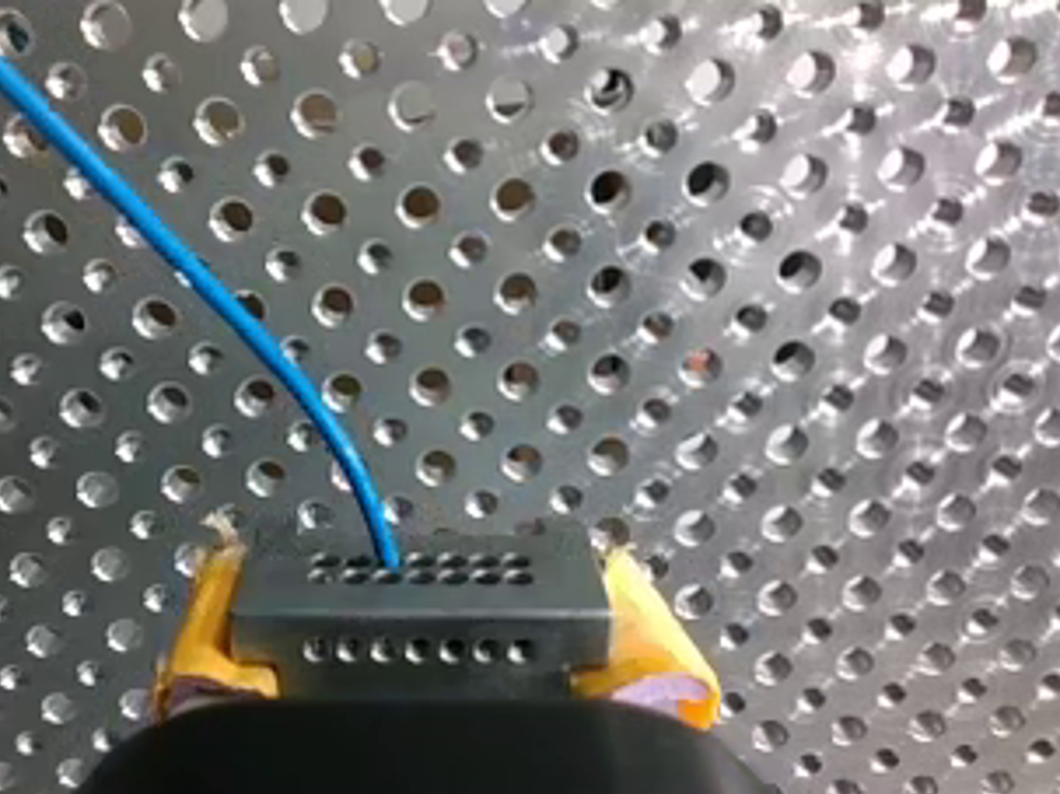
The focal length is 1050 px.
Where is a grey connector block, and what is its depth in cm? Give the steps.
Position in the image: (467, 624)
Edge pixels: (231, 619), (605, 605)
Size in pixels = √((605 - 231)² + (619 - 605)²) = 374 px
True size ≈ 4.0 cm
Depth = focal length × true size / size in pixels = 1050 × 4.0 / 374 = 11.2 cm
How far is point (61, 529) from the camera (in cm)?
25.4
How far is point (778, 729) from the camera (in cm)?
27.3
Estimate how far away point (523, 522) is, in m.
0.25
